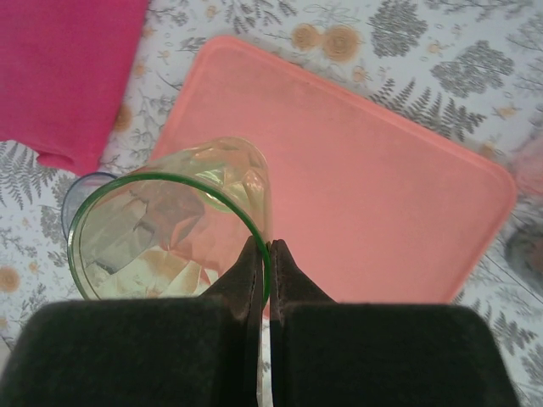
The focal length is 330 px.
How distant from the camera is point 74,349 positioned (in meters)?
0.032

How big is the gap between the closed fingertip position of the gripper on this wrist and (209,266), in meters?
0.041

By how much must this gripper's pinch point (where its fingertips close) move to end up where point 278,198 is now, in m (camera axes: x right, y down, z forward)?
(0.008, -0.023, 0.242)

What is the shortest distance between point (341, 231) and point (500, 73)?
8.97 inches

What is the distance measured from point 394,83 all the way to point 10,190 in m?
0.545

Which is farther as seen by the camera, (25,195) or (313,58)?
(25,195)

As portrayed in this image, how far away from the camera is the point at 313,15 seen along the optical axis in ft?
1.225

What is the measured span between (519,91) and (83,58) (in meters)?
0.494

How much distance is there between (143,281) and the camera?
6.42 inches

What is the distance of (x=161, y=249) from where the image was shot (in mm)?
172

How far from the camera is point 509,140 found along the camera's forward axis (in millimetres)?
336

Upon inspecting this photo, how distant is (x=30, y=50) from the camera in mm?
402

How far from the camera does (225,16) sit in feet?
1.302

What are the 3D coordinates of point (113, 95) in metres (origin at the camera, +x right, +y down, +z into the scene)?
(-0.201, -0.134, 0.416)

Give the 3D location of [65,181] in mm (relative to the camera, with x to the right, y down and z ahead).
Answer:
(-290, -28, 463)

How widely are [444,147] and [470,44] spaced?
10.8 centimetres

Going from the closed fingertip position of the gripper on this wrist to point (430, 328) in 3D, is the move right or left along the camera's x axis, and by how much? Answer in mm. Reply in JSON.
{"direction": "right", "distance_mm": 18}

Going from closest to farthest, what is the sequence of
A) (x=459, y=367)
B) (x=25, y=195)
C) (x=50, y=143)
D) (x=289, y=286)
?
(x=459, y=367) → (x=289, y=286) → (x=50, y=143) → (x=25, y=195)

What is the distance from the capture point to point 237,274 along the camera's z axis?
0.324 feet

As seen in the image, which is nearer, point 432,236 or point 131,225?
point 131,225

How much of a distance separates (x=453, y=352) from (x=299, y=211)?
0.354 meters

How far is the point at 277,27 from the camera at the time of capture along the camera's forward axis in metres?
0.384

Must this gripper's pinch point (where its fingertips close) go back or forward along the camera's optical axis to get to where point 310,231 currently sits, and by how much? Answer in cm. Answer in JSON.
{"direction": "forward", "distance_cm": 23.5}

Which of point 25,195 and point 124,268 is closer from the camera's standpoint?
point 124,268

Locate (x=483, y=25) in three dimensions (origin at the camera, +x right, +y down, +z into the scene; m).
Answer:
(0.214, -0.181, 0.337)

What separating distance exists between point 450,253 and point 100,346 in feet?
1.249

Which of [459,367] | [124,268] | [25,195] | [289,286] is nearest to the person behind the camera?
[459,367]
